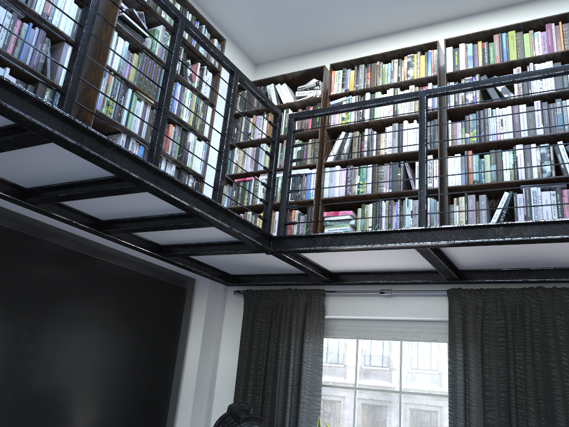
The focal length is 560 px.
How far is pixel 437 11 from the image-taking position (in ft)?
14.0

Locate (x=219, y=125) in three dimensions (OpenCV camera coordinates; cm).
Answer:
(-54, -73, 457)

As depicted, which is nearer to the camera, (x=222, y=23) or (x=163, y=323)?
(x=163, y=323)

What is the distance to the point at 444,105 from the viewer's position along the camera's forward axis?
399cm

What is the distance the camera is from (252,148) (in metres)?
4.53

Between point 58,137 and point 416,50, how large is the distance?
2.93 meters

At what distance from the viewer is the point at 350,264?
3.77 metres

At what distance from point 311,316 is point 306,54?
2.36 meters

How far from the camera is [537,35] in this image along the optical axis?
3.67m

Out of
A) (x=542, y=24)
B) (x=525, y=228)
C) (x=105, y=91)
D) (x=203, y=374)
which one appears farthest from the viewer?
(x=203, y=374)

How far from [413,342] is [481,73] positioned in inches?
75.2

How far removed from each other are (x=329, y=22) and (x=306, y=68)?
1.67ft

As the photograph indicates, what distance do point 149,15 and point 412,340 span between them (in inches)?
109

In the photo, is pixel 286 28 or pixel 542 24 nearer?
pixel 542 24

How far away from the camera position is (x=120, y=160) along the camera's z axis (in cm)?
228

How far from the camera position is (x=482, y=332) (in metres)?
3.40

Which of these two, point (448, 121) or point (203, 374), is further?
point (203, 374)

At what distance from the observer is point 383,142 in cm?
397

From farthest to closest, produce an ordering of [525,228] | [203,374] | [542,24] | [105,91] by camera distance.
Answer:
[203,374] → [542,24] → [105,91] → [525,228]

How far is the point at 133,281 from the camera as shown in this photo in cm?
375

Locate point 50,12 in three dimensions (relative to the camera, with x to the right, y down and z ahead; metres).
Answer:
(-1.20, -1.03, 2.79)

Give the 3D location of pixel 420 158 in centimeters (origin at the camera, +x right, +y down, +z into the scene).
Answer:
(74, -30, 305)

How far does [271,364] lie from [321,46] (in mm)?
2694
